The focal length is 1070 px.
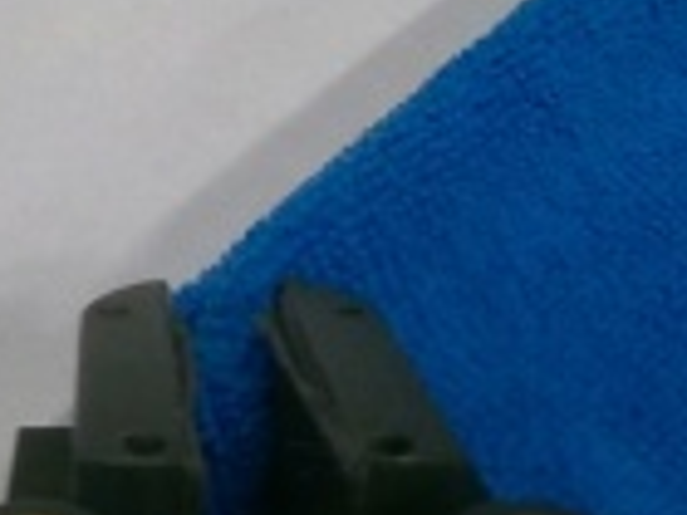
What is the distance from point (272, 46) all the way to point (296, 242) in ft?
0.143

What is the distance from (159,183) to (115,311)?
1.52 inches

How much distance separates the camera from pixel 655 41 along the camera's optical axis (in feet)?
0.474

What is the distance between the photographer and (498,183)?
0.125m

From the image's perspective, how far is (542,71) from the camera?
135mm

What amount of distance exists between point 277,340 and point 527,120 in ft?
0.166

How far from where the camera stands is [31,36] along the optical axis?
0.130 metres

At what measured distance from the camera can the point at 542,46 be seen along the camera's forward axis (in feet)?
0.451

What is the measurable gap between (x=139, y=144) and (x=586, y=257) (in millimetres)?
53

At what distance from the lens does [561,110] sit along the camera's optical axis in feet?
0.440

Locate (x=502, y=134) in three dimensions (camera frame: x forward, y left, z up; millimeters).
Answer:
(129, -17, 14)

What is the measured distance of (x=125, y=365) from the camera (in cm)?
8.3

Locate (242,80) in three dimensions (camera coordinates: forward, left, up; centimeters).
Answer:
(13.9, 1.3, 2.3)

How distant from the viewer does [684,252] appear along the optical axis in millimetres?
130

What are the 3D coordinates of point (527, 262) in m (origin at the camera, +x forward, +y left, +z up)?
(0.121, -0.019, -0.001)

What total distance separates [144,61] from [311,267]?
4.3 centimetres

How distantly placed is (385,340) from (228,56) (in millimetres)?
61

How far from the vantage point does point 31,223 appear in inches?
4.65
